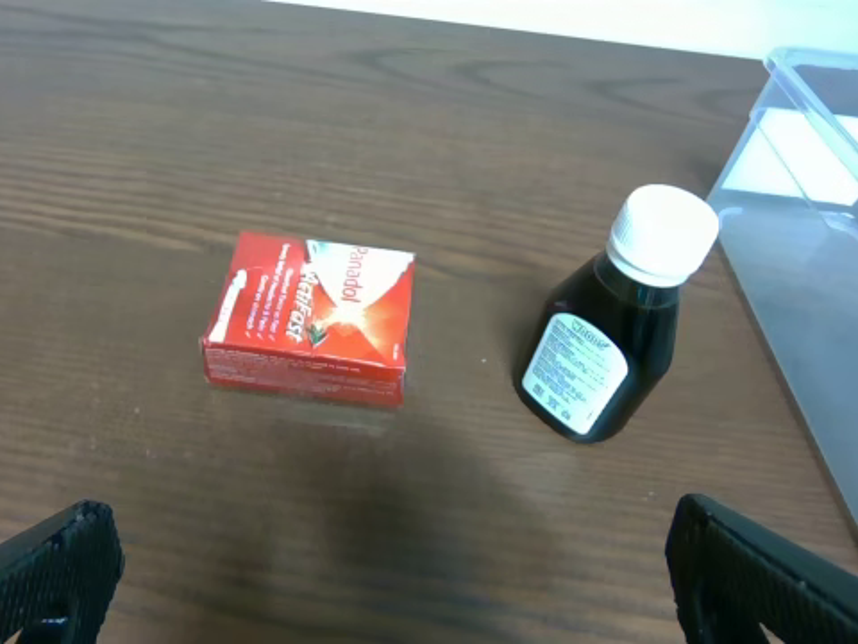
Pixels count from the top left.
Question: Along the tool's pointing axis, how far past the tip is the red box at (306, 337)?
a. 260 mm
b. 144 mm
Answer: b.

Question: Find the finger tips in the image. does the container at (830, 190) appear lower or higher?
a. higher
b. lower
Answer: a.

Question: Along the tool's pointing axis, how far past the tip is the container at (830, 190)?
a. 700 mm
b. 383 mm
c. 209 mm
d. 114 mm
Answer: c.

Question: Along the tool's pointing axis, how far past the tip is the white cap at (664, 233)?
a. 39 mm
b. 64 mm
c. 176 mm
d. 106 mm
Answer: d.

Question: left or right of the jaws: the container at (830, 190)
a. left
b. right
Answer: b.

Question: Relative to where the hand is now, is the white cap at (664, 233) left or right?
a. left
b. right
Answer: b.

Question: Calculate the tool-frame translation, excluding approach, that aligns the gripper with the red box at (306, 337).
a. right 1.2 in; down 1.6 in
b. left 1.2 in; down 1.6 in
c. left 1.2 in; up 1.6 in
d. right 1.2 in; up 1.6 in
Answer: b.

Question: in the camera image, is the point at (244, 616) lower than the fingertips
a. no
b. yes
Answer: b.

